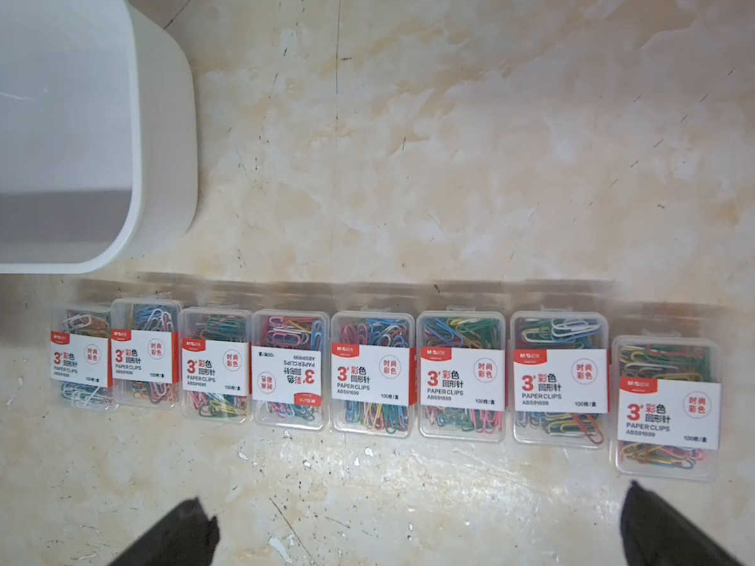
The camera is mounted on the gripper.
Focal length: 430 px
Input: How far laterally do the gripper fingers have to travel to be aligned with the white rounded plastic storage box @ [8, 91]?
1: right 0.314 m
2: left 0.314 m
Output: 2
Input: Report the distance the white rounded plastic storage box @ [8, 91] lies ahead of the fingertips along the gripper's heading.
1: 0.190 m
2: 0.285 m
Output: 2
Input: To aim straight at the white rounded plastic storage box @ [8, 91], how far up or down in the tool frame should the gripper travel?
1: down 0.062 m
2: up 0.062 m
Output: 2
